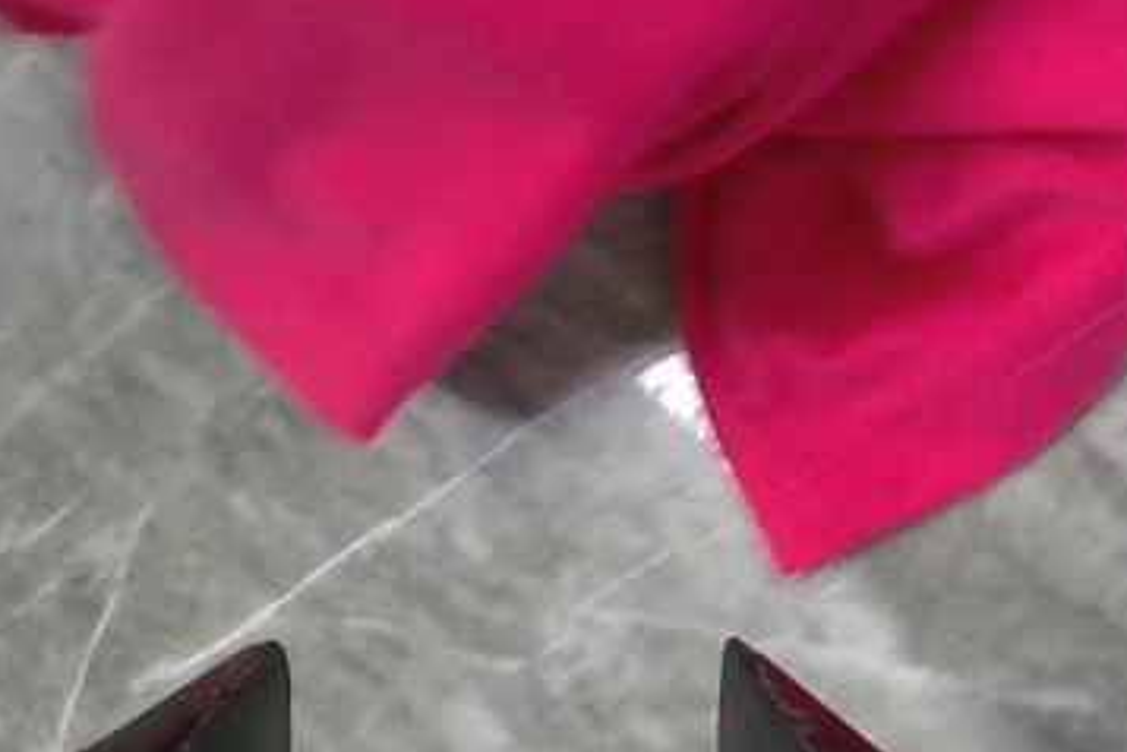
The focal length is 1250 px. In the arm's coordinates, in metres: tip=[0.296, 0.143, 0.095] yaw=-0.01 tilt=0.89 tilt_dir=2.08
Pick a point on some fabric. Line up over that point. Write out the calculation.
Fabric: pixel (408, 14)
Going straight down, the gripper lands at: (763, 574)
Error right in the image ≈ -0.013 m
Error up in the image ≈ 0.078 m
Image right, in the arm's axes = (cos(yaw), sin(yaw)) = (cos(-0.01), sin(-0.01)) = (1.000, -0.010)
Image up, in the arm's axes = (-sin(yaw), cos(yaw)) = (0.010, 1.000)
Move = error right × image right + error up × image up = -0.013 × (1.000, -0.010) + 0.078 × (0.010, 1.000) = (-0.012, 0.078) m
Goal = tip + move = (0.296, 0.143) + (-0.012, 0.078) = (0.284, 0.221) m
Length of the move = √((-0.012)² + 0.078²) = 0.079 m
Already lined up (within 0.02 m)? 0.079 ≥ 0.02, so no
